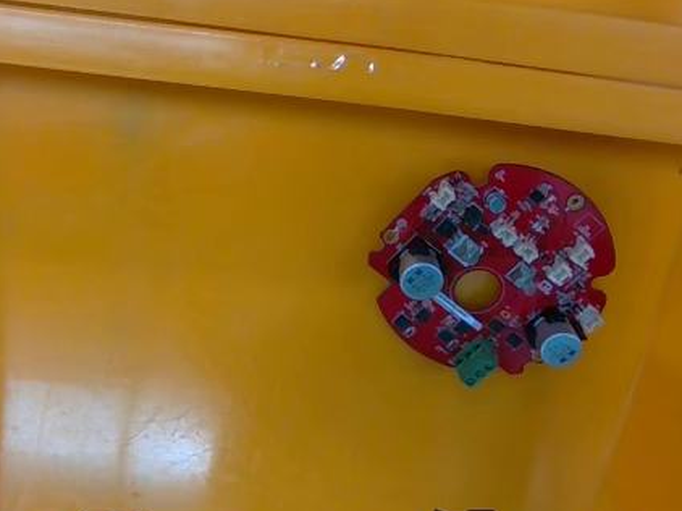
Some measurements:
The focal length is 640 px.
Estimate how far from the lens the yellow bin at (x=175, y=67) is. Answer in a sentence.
Relative to the camera, the yellow bin at (x=175, y=67) sits at a depth of 7 in.

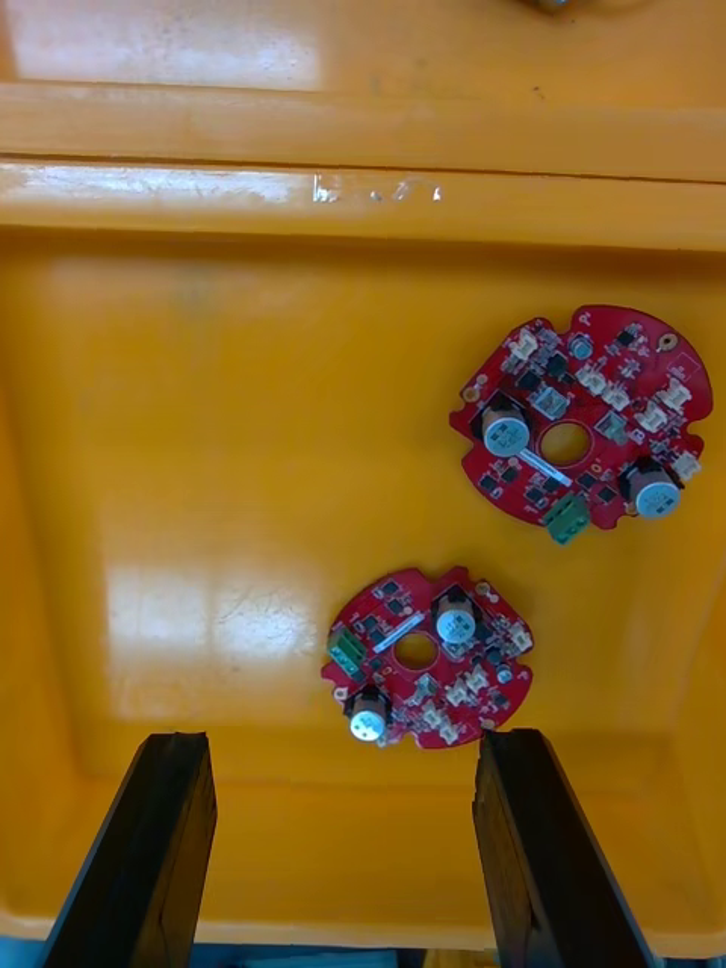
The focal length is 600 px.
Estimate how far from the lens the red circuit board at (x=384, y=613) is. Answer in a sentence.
Relative to the camera, the red circuit board at (x=384, y=613) sits at a depth of 10 in.

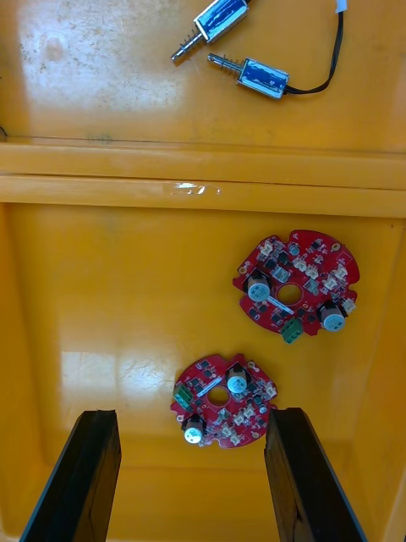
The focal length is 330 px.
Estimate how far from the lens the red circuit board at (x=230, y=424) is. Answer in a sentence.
Relative to the camera, the red circuit board at (x=230, y=424) sits at a depth of 12 in.

